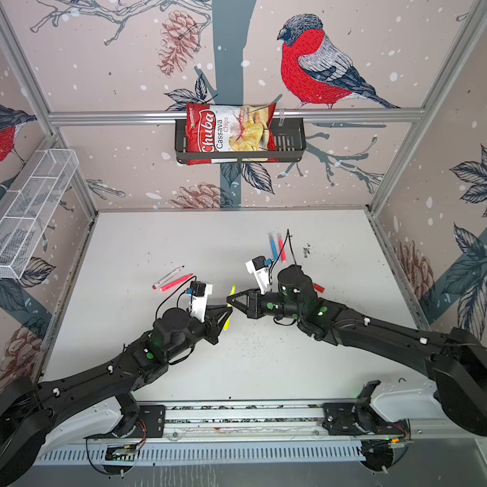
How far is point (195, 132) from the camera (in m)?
0.899
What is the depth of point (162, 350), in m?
0.606
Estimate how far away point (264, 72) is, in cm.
88.1
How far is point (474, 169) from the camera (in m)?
0.762
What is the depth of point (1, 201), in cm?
75.5
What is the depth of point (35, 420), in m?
0.420
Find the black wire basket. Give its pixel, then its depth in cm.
(290, 134), 96.1 cm
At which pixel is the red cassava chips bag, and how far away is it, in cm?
(212, 127), 89.1 cm
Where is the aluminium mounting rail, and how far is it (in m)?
(187, 422), 0.757 m
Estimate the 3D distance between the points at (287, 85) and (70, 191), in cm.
86.3
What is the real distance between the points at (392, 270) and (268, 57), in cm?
82.8
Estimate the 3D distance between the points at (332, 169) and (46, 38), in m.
1.009
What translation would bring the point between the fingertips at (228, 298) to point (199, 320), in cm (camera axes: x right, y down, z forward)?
-7.2, 3.5, -7.9
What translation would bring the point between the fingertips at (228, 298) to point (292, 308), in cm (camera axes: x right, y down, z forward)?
13.5, -0.9, -13.4
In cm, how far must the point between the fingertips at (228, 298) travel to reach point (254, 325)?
19.3
